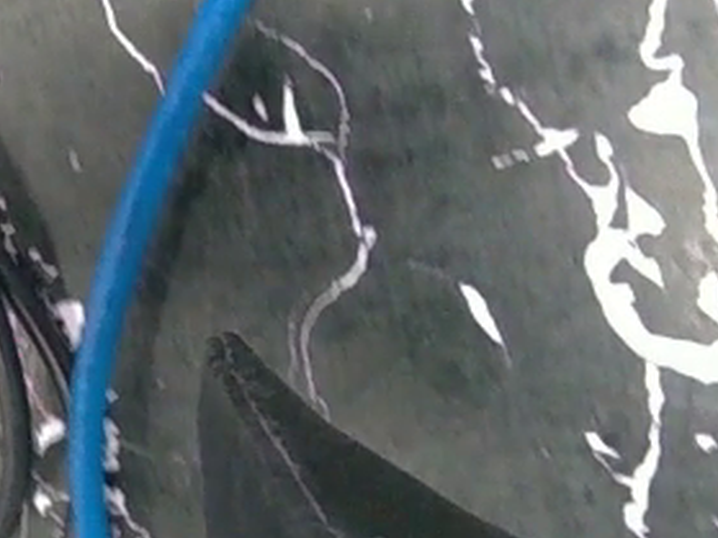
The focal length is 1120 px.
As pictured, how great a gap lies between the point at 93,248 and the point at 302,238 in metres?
0.035

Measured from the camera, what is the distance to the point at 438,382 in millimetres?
187

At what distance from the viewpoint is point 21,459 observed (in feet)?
0.622

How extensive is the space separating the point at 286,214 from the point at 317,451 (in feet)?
0.261

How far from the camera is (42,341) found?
18.6 cm

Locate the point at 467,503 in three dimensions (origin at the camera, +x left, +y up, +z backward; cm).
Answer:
(-1.6, -3.8, -19.4)

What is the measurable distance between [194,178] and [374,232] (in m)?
0.029

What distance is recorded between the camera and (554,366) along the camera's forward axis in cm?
18.4

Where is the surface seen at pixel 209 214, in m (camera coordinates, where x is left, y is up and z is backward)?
(0.024, 0.009, -0.179)

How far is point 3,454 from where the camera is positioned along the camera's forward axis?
0.190 meters

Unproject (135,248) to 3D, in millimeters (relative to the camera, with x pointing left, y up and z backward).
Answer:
(35, 3, -172)

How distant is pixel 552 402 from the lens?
0.186 meters

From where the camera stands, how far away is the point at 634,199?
174 millimetres

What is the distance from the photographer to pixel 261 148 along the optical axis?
0.175m

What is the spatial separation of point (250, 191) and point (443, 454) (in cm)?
5.3

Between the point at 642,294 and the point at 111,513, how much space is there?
0.097m

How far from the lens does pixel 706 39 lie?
16.5cm
